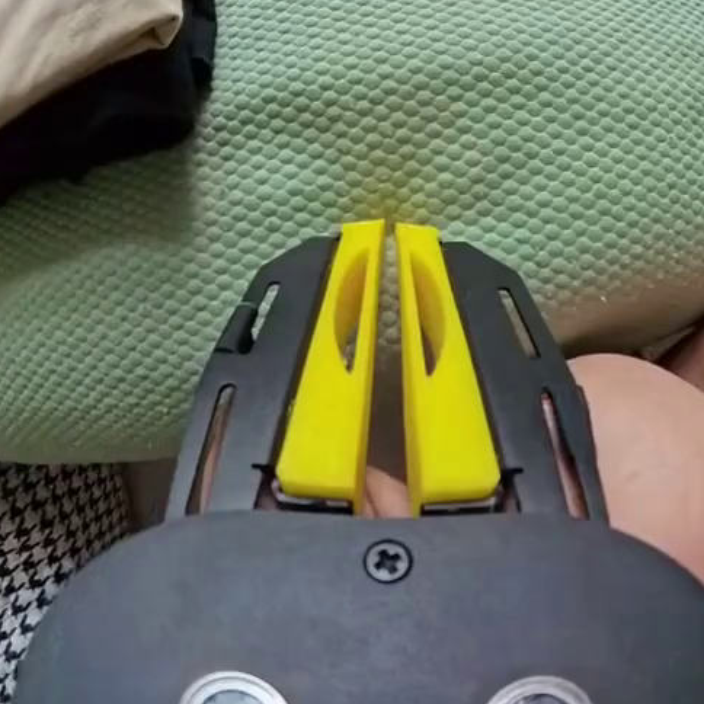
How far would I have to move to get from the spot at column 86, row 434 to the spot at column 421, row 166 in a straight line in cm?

22.7 centimetres

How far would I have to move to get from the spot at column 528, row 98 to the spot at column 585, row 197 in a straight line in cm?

4.9 centimetres

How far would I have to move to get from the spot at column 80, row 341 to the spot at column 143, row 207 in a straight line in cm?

7.4 centimetres

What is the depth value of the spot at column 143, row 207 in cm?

16.9 centimetres

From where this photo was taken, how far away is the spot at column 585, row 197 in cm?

14.3 centimetres

